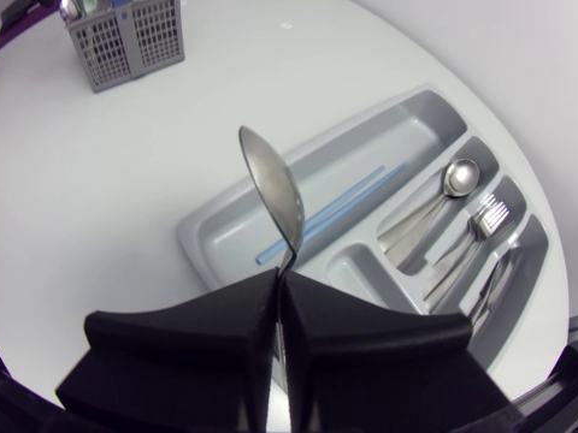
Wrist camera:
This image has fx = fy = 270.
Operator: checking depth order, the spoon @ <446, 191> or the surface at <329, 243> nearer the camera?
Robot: The surface at <329, 243>.
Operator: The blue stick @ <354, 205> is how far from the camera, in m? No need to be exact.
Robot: Approximately 0.27 m.
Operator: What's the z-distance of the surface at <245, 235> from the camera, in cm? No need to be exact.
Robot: Approximately 24 cm.
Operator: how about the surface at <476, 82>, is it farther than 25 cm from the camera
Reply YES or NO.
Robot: YES.
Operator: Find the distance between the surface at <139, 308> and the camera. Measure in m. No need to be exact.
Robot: Approximately 0.20 m.
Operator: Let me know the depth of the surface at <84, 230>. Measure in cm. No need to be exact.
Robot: Approximately 22 cm.
